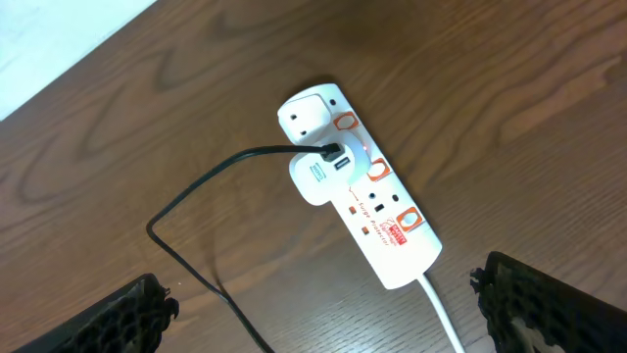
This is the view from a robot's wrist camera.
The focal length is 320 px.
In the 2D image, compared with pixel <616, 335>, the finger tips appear higher.
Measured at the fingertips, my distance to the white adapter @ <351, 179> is 18.2 cm.
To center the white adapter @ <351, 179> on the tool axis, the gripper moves 3.3 cm to the right and 4.5 cm down.
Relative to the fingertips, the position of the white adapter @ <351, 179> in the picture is higher.
